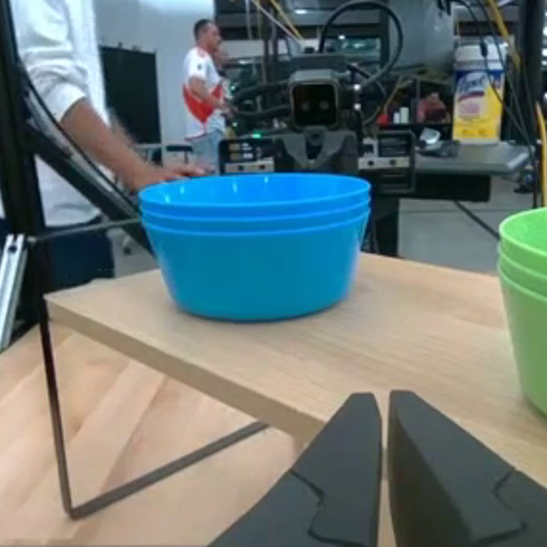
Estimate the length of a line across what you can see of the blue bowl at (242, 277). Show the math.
Actual span ~ 9.6 cm
Opposite edges: (162, 273), (354, 265)
Span in the image = sqrt((354 - 162)**2 + (273 - 265)**2) = 192 px
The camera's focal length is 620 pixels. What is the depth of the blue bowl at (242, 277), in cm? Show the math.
Depth = focal length * actual span / span in the image = 620 * 9.6 / 192 = 31.0 cm
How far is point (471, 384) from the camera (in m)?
0.239
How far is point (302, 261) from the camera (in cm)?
28.8
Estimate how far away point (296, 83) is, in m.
0.558
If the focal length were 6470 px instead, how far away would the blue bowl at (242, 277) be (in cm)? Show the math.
Depth = focal length * actual span / span in the image = 6470 * 9.6 / 192 = 323.5 cm
